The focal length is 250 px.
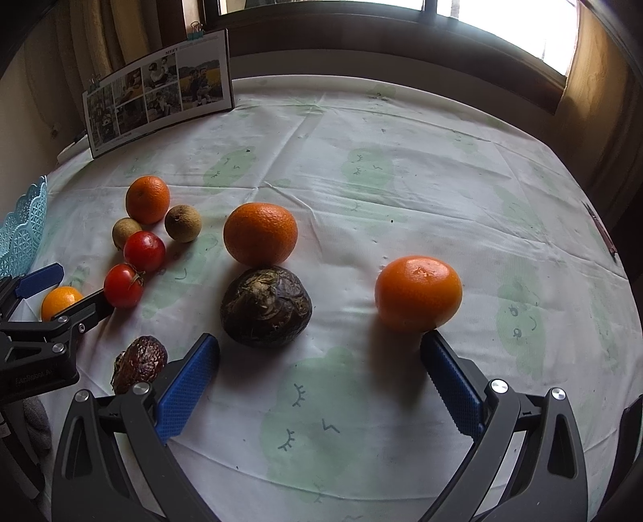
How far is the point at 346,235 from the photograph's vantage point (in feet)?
0.492

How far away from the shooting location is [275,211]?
119 mm

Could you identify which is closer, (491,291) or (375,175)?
(491,291)

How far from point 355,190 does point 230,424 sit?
0.551 ft

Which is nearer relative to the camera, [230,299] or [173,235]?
[230,299]

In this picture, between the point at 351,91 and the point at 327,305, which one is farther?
the point at 351,91

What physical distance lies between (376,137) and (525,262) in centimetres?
18.7

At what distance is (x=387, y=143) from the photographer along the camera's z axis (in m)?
0.221

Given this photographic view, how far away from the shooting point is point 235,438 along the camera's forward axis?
86 mm

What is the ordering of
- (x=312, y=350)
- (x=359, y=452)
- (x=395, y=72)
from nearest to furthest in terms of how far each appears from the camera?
1. (x=359, y=452)
2. (x=312, y=350)
3. (x=395, y=72)

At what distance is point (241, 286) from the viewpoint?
0.105 m

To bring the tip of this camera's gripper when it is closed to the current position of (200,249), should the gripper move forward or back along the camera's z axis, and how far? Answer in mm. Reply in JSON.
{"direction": "forward", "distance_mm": 19}

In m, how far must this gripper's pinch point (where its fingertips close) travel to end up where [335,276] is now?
0.031

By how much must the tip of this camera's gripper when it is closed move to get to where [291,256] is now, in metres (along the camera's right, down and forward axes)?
(-0.017, -0.041, 0.013)

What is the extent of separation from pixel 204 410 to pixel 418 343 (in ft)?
0.358

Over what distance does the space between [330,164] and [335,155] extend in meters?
0.016

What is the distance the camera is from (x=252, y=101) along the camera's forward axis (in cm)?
31.2

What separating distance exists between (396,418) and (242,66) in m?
0.830

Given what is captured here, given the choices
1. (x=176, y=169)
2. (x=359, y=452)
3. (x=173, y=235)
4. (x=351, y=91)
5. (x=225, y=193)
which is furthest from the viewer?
(x=351, y=91)

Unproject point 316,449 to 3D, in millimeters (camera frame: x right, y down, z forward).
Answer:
(-1, 79, 84)

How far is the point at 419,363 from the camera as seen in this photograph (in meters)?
0.104

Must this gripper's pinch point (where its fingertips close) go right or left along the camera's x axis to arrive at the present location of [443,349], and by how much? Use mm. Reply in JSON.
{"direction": "right", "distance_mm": 51}

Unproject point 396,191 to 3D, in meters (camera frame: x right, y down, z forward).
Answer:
(0.059, -0.056, 0.176)

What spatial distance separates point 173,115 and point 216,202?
0.261m

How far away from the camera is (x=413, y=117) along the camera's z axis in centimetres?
27.1

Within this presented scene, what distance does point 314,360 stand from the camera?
0.108 metres

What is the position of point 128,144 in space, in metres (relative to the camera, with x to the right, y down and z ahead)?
(-0.314, -0.198, 0.280)
